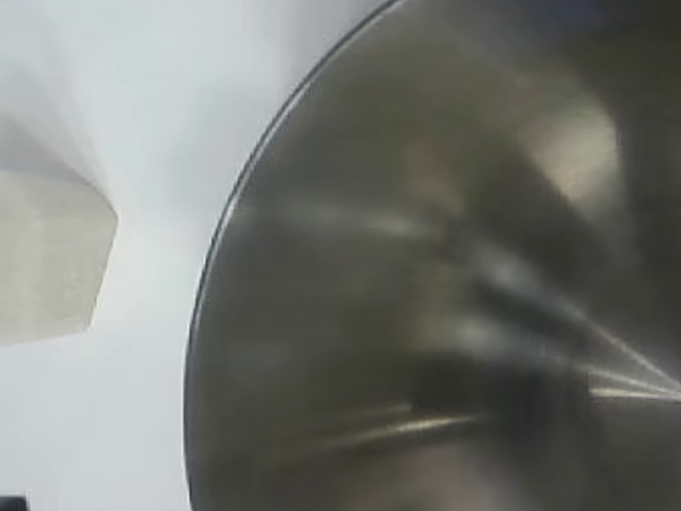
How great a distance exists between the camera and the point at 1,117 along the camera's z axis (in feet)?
1.23

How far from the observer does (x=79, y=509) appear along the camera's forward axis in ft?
1.16

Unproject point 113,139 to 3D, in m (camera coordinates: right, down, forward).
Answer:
(-0.076, -0.039, 0.354)

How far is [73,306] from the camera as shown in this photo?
33.6cm

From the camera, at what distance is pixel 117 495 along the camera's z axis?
0.35 m

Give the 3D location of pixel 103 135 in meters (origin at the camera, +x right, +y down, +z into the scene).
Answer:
(-0.079, -0.040, 0.355)

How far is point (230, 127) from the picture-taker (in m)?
0.34

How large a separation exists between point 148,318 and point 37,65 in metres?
0.10

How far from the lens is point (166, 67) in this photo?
0.35 metres

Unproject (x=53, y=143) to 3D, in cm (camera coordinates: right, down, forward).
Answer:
(-9.9, -3.8, 36.6)

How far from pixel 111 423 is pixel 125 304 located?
4.0 centimetres

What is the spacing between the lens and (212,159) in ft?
1.11

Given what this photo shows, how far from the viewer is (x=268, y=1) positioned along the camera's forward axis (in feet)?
1.10

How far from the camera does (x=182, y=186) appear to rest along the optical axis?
0.34 m
